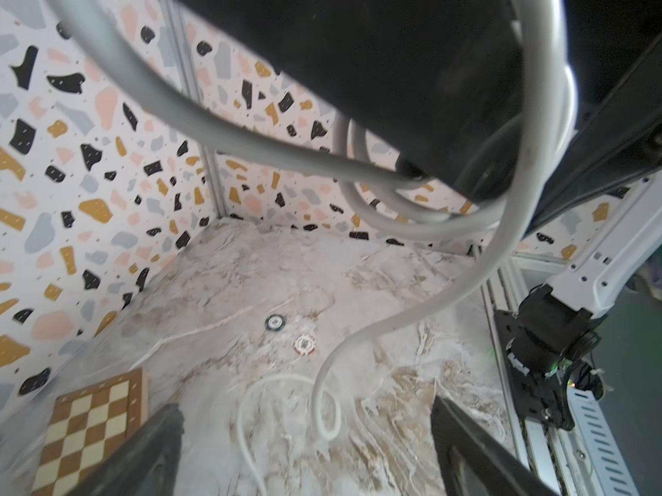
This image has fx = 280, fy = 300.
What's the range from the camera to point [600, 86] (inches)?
4 in
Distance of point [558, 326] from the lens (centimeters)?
41 cm
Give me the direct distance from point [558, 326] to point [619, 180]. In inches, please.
15 in
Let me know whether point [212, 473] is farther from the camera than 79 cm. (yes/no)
No
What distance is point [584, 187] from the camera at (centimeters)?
11 cm
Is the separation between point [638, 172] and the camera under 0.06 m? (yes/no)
No
